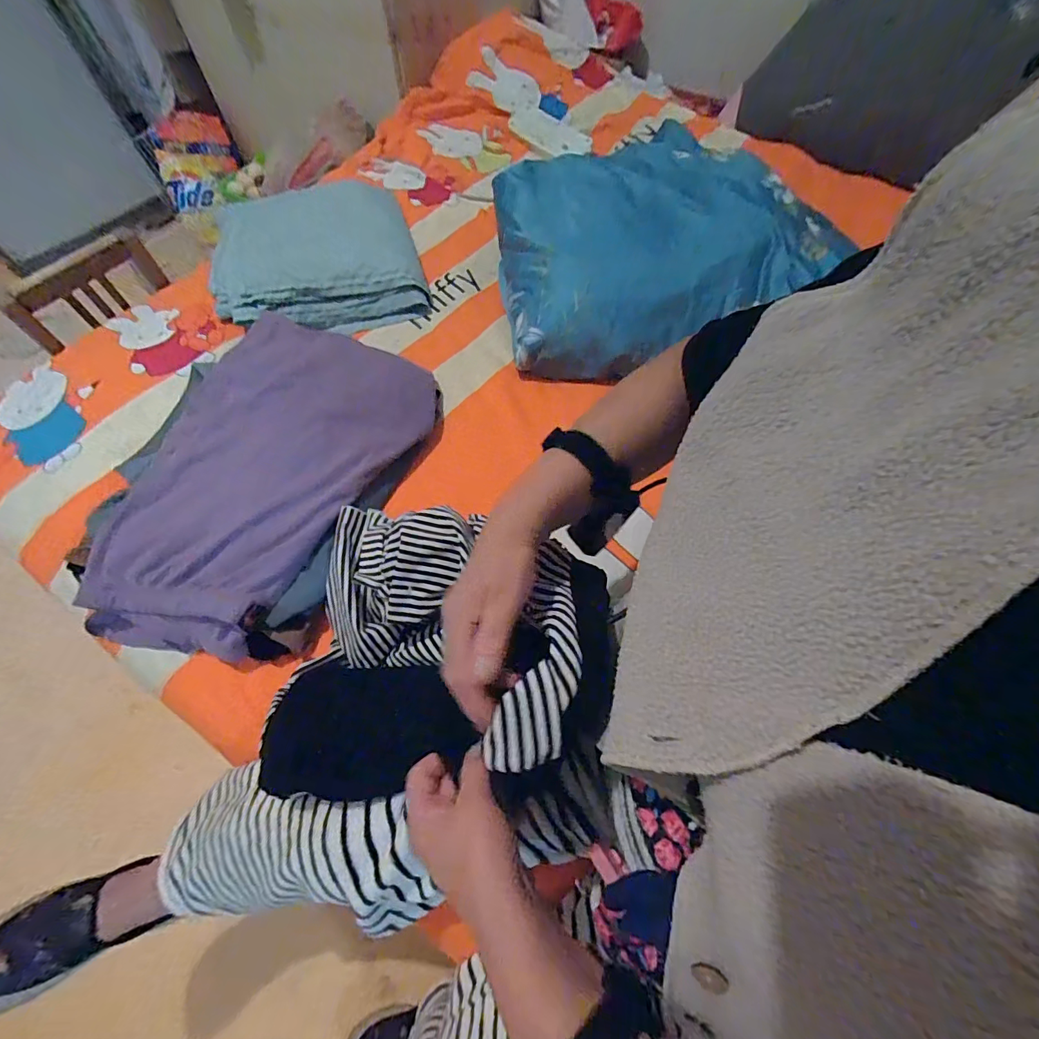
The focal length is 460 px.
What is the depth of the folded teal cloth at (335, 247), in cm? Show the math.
Edge pixels: (209, 274), (425, 276)
Real size ≈ 36.6 cm
Apparent size = √((425 − 209)² + (276 − 274)²) = 216 px
Distance = focal length × real size ÷ apparent size = 460 × 36.6 ÷ 216 = 77.9 cm
